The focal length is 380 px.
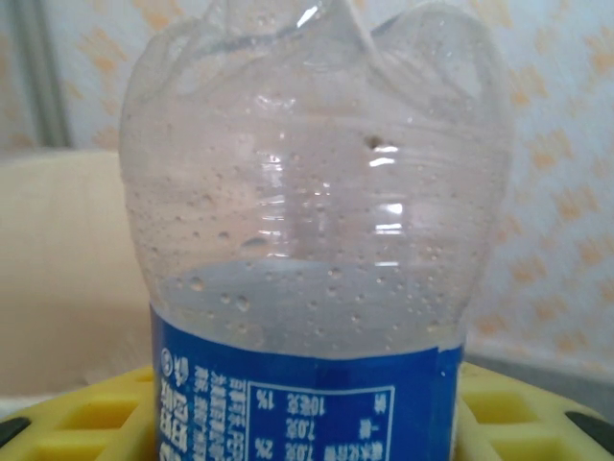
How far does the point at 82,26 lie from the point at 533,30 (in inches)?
20.38

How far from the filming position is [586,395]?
0.609 metres

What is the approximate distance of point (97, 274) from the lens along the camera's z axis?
0.426 metres

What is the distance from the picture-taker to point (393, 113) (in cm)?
24.1

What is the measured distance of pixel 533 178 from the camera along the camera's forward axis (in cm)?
49.6

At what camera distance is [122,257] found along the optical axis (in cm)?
43.0

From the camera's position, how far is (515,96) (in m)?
0.441

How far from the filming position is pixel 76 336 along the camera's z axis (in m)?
0.446

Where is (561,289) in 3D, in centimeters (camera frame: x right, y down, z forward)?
(41.1, 9.2, 59.2)

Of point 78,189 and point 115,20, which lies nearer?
point 78,189

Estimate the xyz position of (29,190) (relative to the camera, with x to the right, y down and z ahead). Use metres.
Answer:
(-0.251, -0.037, 0.344)

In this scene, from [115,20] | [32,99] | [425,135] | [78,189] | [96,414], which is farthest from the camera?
[32,99]

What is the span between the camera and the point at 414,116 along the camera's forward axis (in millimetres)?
242

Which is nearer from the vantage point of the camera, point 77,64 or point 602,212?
point 77,64

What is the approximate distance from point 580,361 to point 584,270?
0.705 feet

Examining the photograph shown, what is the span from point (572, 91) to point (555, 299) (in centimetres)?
33.5

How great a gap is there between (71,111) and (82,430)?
57.1cm

